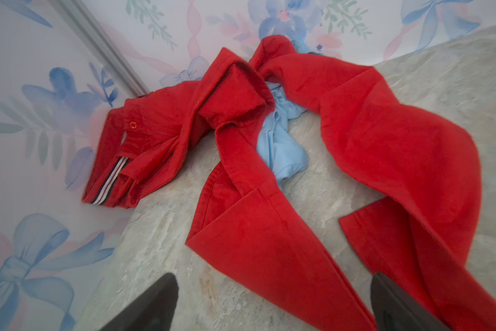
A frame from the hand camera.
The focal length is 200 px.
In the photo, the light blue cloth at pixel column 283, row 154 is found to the right of the gripper.
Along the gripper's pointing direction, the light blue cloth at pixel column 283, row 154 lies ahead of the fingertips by 203 millimeters.
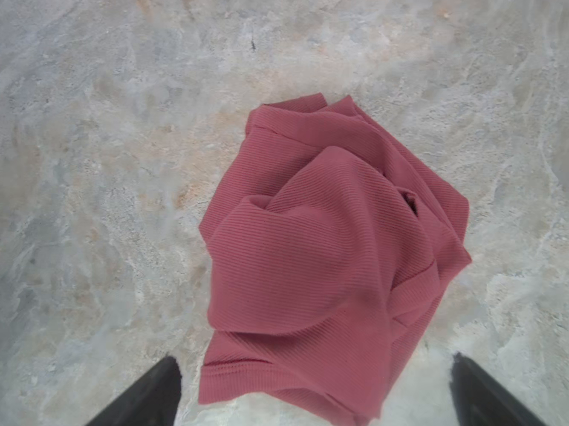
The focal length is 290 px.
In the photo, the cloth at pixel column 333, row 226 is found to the right of the gripper.
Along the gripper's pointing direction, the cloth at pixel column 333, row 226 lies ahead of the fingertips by 75 millimeters.
